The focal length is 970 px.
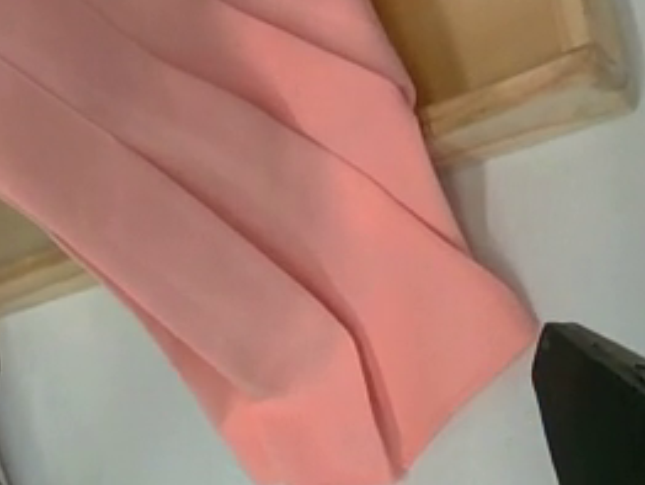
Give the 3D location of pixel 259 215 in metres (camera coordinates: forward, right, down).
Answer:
(0.443, -0.029, -0.013)

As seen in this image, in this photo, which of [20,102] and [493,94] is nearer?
[20,102]

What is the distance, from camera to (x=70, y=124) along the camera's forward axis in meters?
0.363

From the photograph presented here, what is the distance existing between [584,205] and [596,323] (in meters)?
0.057

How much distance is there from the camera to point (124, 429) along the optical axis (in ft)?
2.004

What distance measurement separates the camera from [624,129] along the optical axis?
0.470 metres

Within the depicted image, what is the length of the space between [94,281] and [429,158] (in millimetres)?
278

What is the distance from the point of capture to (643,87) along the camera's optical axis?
46.8 centimetres

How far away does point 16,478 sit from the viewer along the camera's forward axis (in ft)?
2.157

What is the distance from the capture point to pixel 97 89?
372 mm

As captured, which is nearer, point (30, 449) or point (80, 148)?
point (80, 148)

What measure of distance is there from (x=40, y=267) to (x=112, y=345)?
73 mm

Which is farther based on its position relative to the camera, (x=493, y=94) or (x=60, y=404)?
(x=60, y=404)

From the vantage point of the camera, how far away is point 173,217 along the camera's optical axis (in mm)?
406

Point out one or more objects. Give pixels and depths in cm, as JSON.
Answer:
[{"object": "pink cloth", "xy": [183, 77], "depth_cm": 40.4}]

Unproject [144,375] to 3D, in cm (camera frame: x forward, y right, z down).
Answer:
(61.0, -11.3, 8.4)

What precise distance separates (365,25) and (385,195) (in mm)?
83

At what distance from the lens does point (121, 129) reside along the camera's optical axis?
1.249 ft
